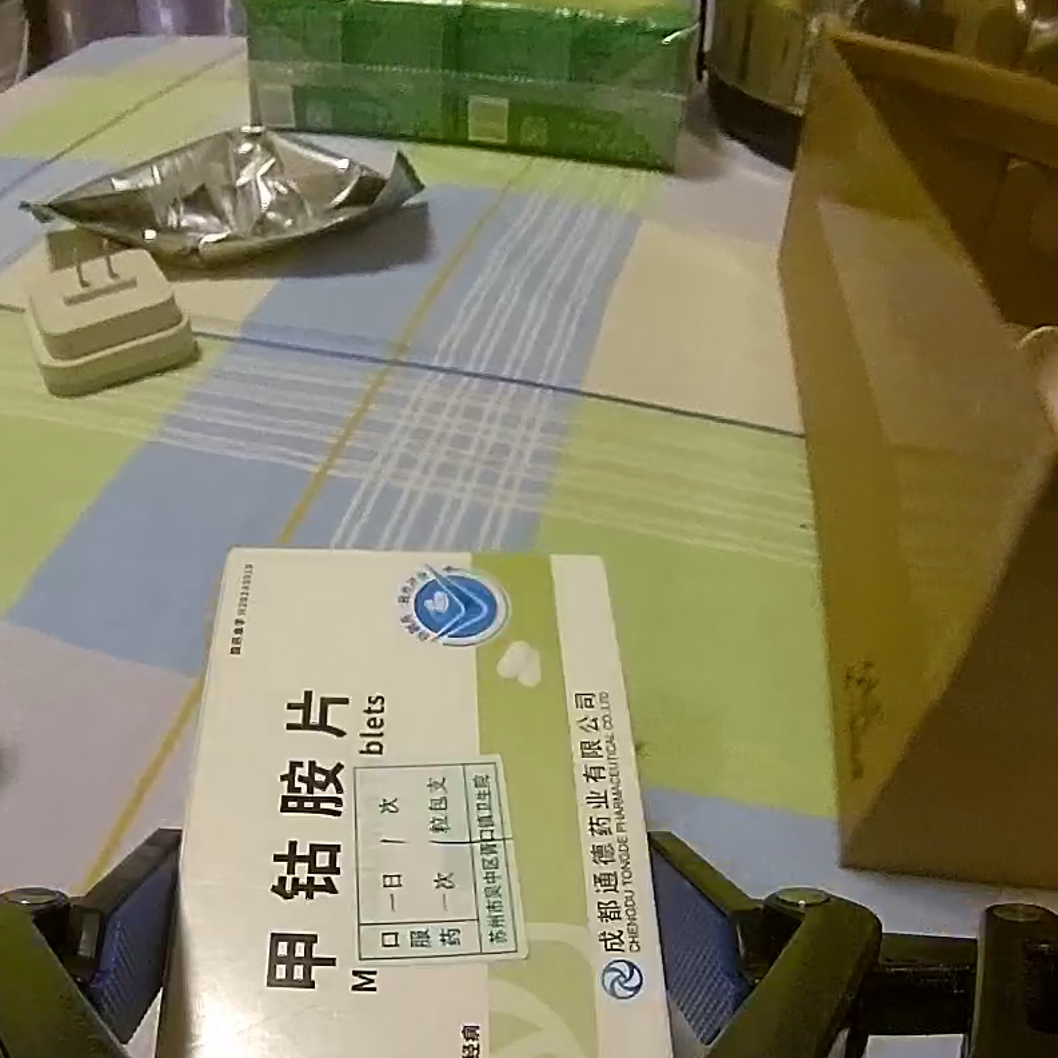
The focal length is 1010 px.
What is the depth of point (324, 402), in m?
0.37
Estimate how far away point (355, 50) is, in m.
0.51
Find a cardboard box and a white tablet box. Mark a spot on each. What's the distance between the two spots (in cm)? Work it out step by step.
Cardboard box: at (1015, 542), depth: about 15.3 cm
White tablet box: at (416, 823), depth: about 11.9 cm
Difference across the image: about 11.1 cm
Depth difference = 15.3 - 11.9 = 3.4 cm
Total distance = sqrt(difference across the image^2 + depth difference^2) = sqrt(11.1^2 + 3.4^2) = 11.6 cm
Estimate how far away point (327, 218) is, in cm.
42.9
